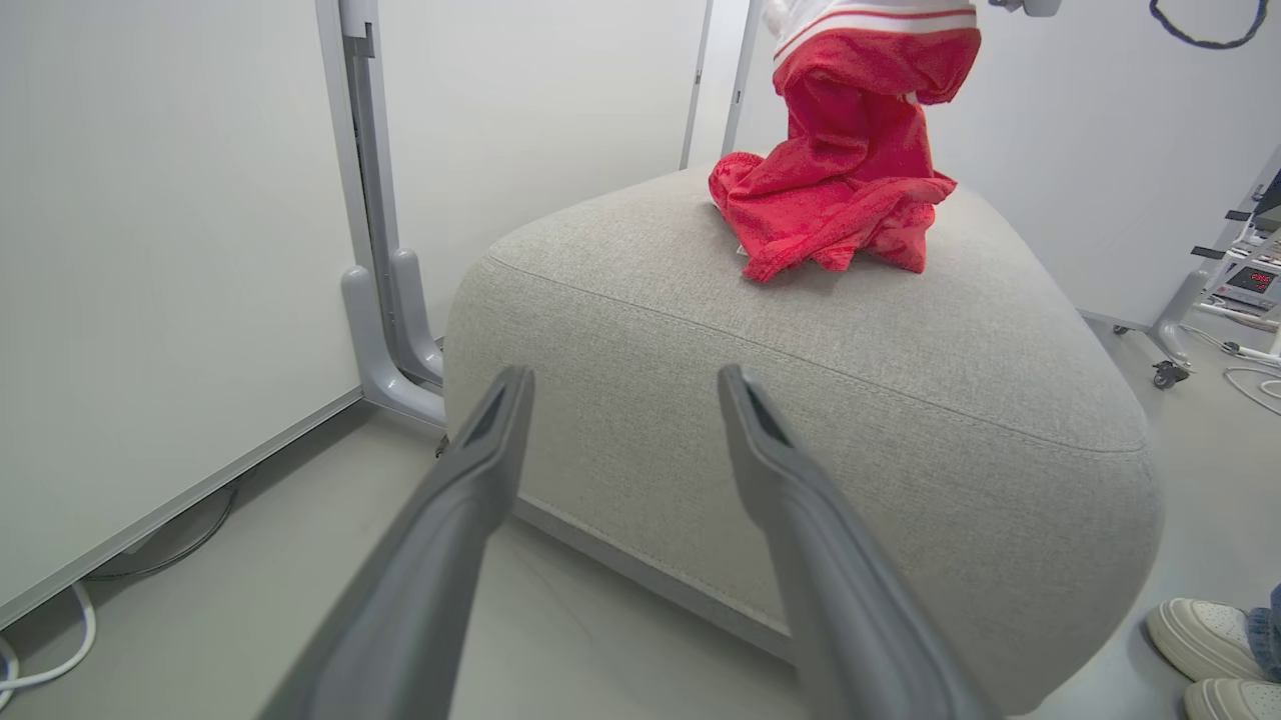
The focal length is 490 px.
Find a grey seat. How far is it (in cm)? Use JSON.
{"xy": [900, 399], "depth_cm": 29.6}
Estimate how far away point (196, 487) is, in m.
0.479
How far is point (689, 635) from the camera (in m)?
0.490
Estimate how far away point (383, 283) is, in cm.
64.0
